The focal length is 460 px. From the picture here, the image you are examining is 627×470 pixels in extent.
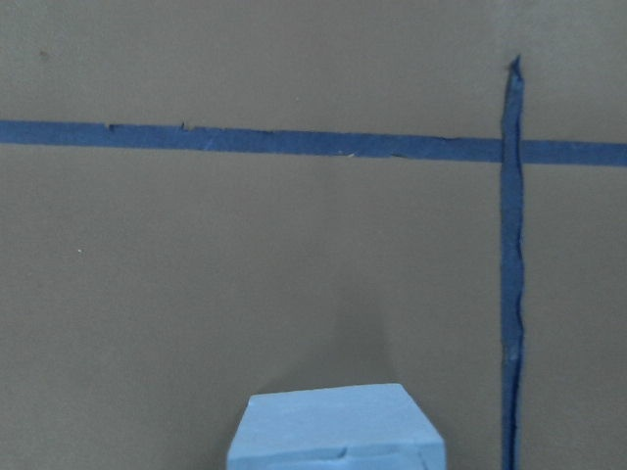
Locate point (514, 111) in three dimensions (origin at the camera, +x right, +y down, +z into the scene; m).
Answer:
(0.085, -0.054, 0.193)

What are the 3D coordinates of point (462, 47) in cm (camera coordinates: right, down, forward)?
(6.4, -8.1, 19.4)

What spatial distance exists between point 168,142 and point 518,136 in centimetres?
14.7

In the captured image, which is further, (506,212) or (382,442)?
(506,212)

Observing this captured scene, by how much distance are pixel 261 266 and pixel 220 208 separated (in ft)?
0.10

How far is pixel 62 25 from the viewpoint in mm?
192

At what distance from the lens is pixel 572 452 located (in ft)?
0.60

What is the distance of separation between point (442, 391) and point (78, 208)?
0.17 meters

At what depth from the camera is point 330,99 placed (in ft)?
0.63

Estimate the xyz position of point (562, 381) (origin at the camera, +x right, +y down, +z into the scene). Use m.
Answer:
(0.102, 0.059, 0.186)

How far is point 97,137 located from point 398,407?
15.9 centimetres

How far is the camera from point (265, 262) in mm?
187

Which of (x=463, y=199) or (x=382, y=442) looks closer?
(x=382, y=442)

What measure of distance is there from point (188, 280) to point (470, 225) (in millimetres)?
119

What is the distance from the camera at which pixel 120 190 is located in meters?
0.19

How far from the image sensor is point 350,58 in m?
0.19

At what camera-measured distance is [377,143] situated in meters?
0.19

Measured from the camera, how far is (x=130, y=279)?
18.6 cm

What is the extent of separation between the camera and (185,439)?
0.18 m

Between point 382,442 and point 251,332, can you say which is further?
point 251,332

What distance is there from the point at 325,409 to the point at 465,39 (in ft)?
0.53
